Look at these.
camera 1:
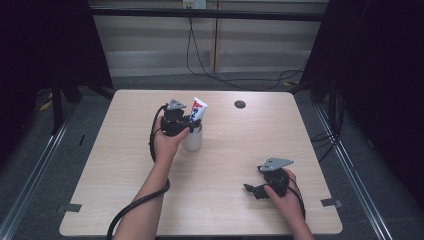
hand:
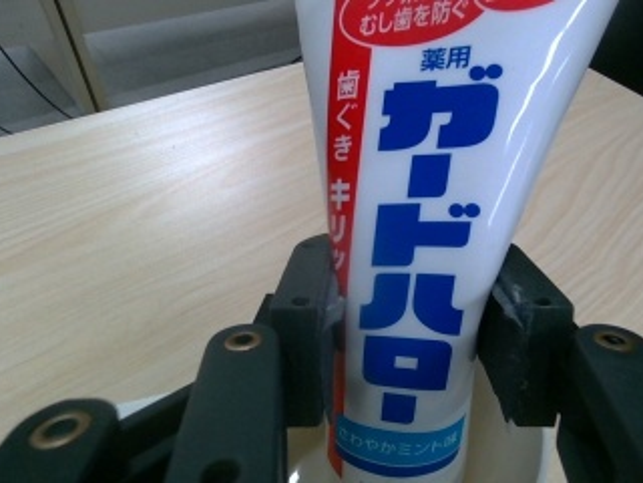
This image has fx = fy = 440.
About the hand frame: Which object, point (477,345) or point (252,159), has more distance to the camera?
Point (252,159)
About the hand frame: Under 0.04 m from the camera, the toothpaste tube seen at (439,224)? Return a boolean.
False
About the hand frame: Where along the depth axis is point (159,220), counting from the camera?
~0.261 m
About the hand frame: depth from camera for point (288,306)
~0.074 m
